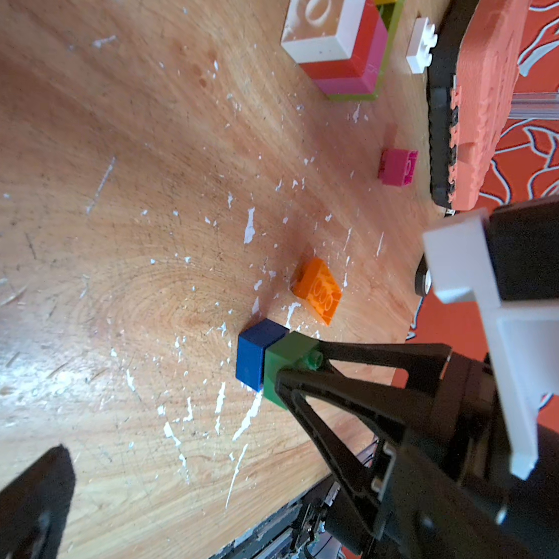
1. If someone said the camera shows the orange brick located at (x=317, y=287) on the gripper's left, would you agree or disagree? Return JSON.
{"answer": "disagree"}
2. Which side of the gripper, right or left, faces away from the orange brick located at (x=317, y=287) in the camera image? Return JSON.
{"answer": "left"}
